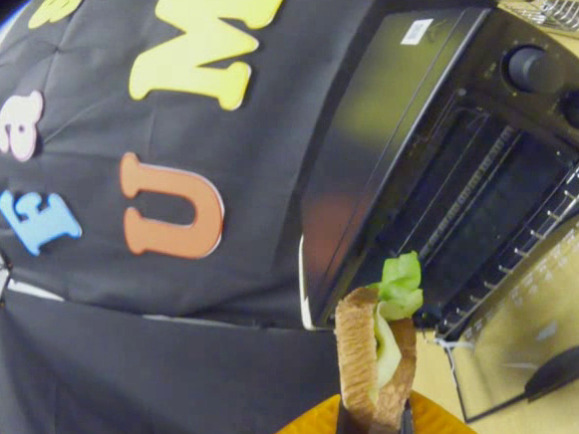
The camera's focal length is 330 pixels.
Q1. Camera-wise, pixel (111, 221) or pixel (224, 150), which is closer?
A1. Pixel (224, 150)

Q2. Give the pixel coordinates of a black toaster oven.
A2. (424, 155)

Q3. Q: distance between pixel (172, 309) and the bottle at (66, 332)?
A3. Not in frame

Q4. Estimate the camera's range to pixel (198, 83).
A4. 0.614 metres

